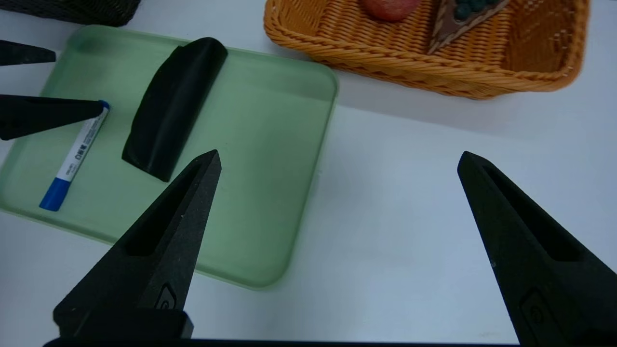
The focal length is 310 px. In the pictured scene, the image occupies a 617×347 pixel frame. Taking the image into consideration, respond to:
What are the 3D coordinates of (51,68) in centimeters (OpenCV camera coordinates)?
(-36.4, -15.0, 43.4)

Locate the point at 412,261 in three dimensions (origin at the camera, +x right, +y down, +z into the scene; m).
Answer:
(0.104, 0.089, 0.320)

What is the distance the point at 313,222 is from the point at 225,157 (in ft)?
0.425

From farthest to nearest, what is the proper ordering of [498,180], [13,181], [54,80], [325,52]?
1. [54,80]
2. [13,181]
3. [325,52]
4. [498,180]

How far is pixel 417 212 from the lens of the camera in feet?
1.095

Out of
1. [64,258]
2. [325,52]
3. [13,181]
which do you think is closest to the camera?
[325,52]

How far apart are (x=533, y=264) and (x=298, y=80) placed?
0.351 meters

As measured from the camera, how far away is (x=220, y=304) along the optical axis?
1.072ft

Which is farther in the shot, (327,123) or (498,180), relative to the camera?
(327,123)

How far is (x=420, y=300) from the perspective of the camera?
0.310m

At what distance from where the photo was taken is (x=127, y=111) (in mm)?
400

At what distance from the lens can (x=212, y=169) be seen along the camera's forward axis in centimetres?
11.1

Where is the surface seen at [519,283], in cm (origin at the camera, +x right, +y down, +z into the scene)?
(5.4, 2.8, 8.0)

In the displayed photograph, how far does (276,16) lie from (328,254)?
9.91 inches

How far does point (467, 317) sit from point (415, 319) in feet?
0.163

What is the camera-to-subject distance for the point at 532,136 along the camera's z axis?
345 mm

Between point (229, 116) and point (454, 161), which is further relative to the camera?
point (229, 116)

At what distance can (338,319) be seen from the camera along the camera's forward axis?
312mm

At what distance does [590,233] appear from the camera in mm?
312

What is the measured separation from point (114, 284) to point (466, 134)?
0.367 meters

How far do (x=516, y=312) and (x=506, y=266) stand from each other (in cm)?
1.2

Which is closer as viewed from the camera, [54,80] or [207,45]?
[207,45]

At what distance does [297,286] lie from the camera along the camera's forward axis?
1.066 ft
